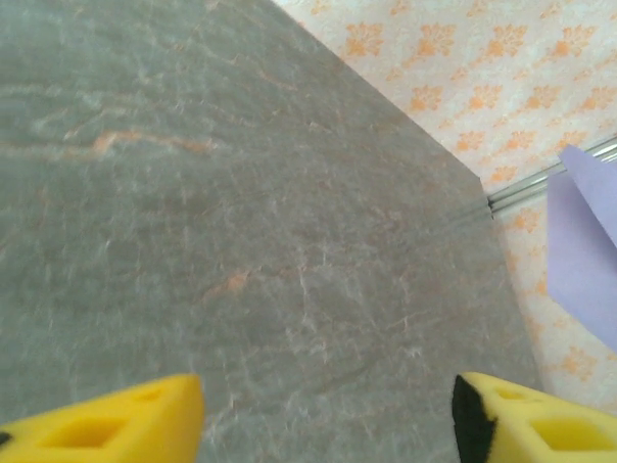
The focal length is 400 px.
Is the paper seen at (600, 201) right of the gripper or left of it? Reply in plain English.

To grasp the paper seen at (600, 201), the jaws have to slide right.

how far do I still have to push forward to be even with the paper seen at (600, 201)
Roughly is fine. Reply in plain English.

The along-axis distance from the fingertips to the paper seen at (600, 201) works out to 183 millimetres.

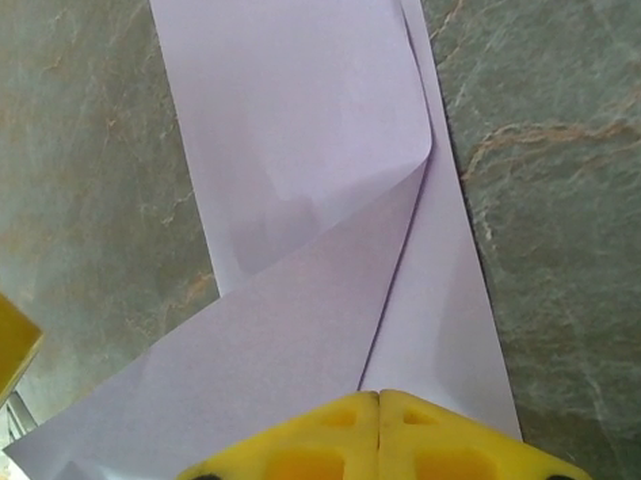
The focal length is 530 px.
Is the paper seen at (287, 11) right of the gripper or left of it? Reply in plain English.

To grasp the paper seen at (287, 11), the jaws have to slide left.

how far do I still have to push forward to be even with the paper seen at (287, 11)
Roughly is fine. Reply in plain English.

The along-axis distance from the fingertips to the paper seen at (287, 11) works out to 69 millimetres.

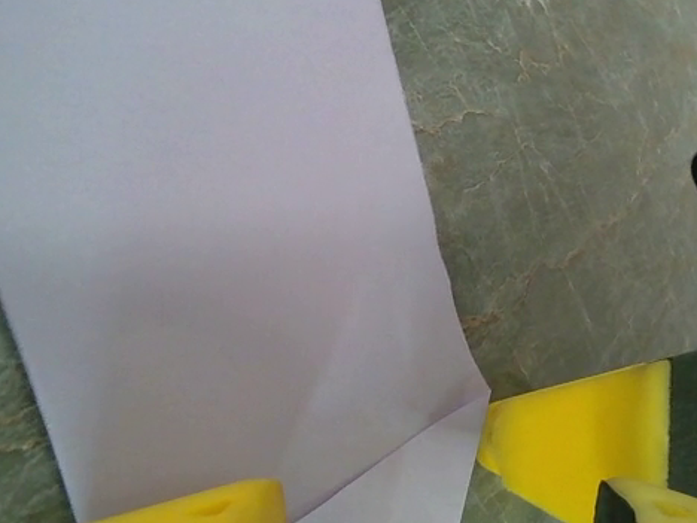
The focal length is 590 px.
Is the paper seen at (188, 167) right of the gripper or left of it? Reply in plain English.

To grasp the paper seen at (188, 167), the jaws have to slide left.

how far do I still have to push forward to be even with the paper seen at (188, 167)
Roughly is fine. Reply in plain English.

The along-axis distance from the fingertips to the paper seen at (188, 167) works out to 37 millimetres.

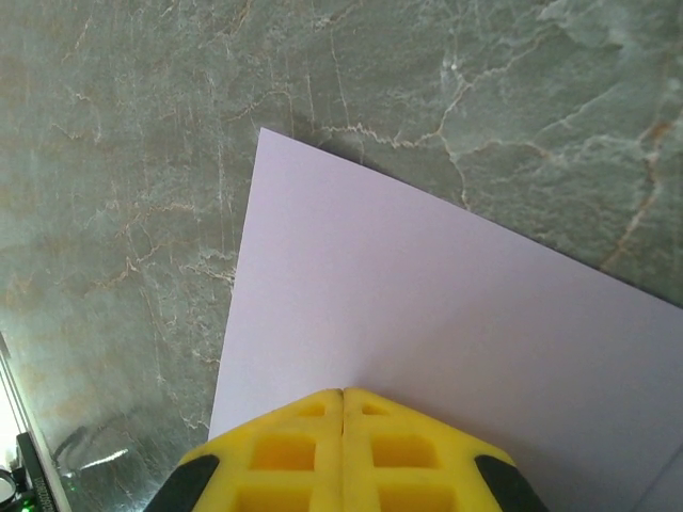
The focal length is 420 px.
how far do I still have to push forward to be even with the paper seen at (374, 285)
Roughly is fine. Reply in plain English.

The along-axis distance from the fingertips to the paper seen at (374, 285) works out to 8 millimetres.

